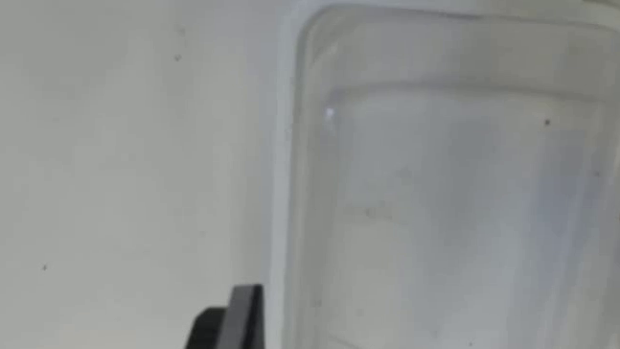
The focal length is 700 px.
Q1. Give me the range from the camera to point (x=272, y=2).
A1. approximately 0.216 m

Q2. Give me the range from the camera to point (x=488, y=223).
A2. approximately 0.234 m

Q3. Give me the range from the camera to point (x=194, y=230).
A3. approximately 0.248 m

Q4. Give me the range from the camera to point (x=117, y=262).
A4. approximately 0.256 m

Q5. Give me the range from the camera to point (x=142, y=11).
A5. approximately 0.221 m

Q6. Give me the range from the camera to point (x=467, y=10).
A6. approximately 0.209 m

